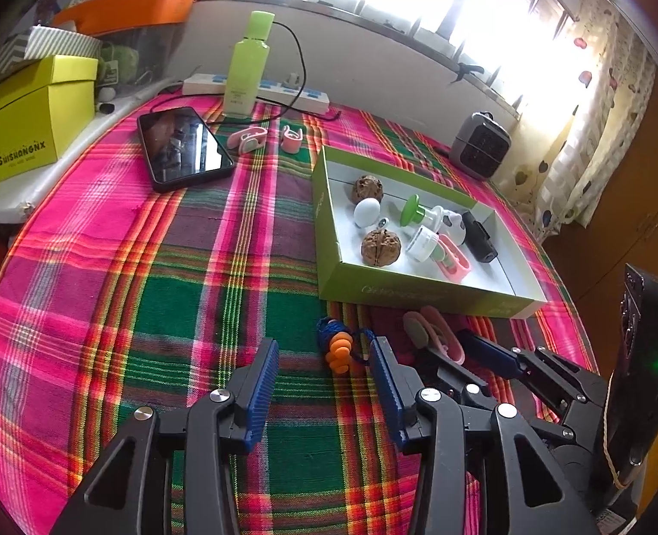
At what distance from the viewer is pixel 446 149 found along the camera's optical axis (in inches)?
21.18

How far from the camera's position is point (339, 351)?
126 millimetres

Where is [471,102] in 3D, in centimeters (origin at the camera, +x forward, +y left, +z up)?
(55.4, -39.9, 46.3)

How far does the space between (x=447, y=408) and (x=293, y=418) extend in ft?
0.251

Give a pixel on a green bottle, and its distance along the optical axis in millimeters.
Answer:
(247,66), 245 millimeters

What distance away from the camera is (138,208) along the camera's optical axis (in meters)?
0.155

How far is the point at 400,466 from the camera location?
10.9 centimetres

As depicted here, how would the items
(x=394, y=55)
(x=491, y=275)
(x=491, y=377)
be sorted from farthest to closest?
(x=394, y=55) → (x=491, y=275) → (x=491, y=377)

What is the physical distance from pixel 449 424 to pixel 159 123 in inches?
13.36

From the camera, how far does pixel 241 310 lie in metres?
0.141

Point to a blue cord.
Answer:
(332, 329)

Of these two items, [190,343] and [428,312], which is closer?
[190,343]

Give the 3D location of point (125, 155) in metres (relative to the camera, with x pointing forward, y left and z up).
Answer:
(0.186, 0.200, 0.113)

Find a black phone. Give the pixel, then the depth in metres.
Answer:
(181, 146), 0.203 metres

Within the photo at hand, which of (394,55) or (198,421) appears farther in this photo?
(394,55)

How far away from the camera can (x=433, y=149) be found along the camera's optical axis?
0.497 meters

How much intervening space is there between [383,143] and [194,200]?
32.4 cm

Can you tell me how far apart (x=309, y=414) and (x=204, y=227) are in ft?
0.449

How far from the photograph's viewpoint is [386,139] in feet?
1.363

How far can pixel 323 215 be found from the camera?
0.177 m
